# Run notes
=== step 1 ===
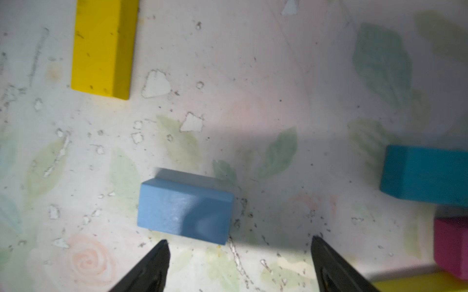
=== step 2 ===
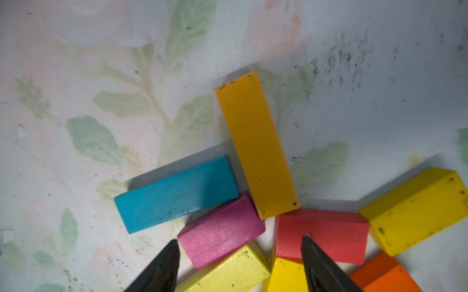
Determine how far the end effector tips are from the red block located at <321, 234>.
2.5 inches
